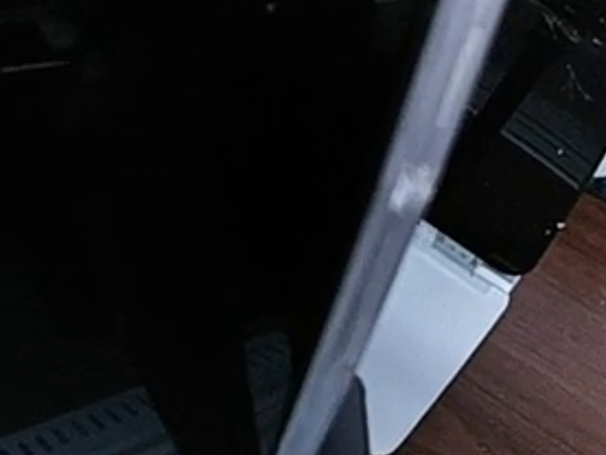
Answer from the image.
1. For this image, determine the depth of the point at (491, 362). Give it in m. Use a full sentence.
In this image, the depth of the point at (491, 362) is roughly 0.330 m.
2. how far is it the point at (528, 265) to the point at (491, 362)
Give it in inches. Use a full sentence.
The point at (528, 265) and the point at (491, 362) are 3.4 in apart.
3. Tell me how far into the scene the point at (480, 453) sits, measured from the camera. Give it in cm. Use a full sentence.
The point at (480, 453) sits 30.3 cm from the camera.
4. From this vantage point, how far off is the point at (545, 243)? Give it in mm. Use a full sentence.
The distance from the camera to the point at (545, 243) is 249 mm.
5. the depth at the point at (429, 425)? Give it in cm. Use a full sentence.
The depth of the point at (429, 425) is 31.0 cm.
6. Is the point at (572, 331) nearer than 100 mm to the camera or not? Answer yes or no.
No.
